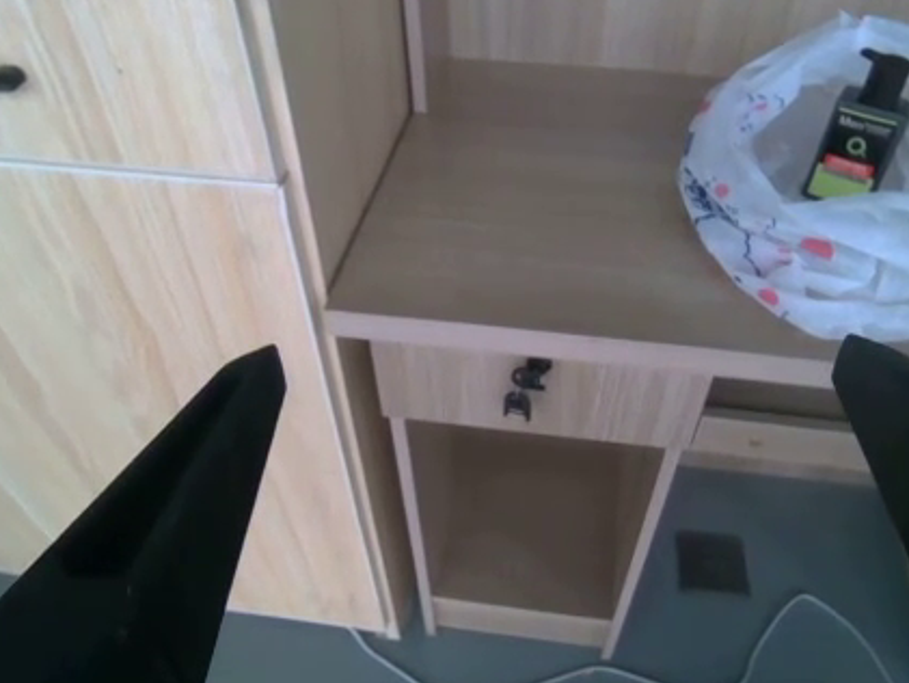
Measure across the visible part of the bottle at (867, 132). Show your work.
Real span ≈ 5.5 cm
Edges: (832, 117), (896, 145)
Span in pixels = sqrt((896 - 832)^2 + (145 - 117)^2) = 70 px
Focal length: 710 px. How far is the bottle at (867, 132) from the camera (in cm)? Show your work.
Distance from the camera = focal length * real span / span in pixels = 710 * 5.5 / 70 = 55.8 cm
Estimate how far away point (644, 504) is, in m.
0.752
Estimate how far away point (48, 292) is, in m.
0.554
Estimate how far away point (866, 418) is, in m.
0.117
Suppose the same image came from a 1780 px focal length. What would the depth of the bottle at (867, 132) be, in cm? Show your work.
Distance from the camera = focal length * real span / span in pixels = 1780 * 5.5 / 70 = 139.9 cm
